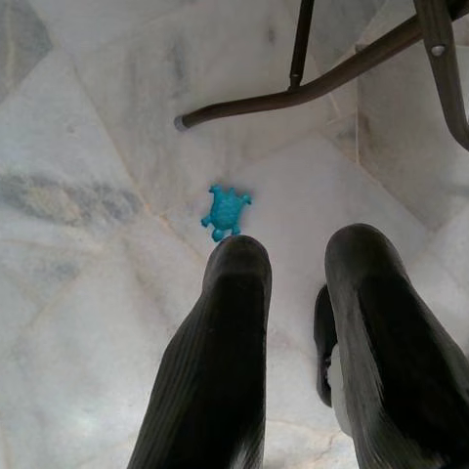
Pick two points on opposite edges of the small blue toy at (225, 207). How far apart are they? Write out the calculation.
Actual size ≈ 9.0 cm
Endpoints: (214, 240), (233, 188)
Size in the image = √((233 − 214)² + (240 − 188)²) = 55 px
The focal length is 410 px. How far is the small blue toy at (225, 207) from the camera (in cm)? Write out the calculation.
Depth = focal length × actual size ÷ size in the image = 410 × 9.0 ÷ 55 = 67.1 cm
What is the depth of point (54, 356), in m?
0.670
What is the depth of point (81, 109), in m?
0.693
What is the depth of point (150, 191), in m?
0.673
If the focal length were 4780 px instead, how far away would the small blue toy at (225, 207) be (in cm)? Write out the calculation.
Depth = focal length × actual size ÷ size in the image = 4780 × 9.0 ÷ 55 = 782.2 cm
